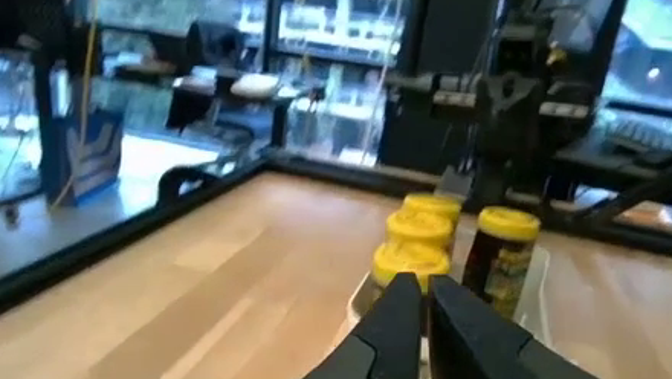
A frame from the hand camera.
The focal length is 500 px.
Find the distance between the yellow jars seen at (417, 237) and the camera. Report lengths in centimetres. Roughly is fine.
34 centimetres.

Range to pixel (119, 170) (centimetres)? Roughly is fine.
319 centimetres.

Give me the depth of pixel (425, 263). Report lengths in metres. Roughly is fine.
0.30 metres.

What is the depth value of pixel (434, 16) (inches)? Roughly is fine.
47 inches.

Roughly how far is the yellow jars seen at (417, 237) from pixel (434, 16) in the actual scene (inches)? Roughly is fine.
39 inches.

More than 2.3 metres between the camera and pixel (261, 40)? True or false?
True.

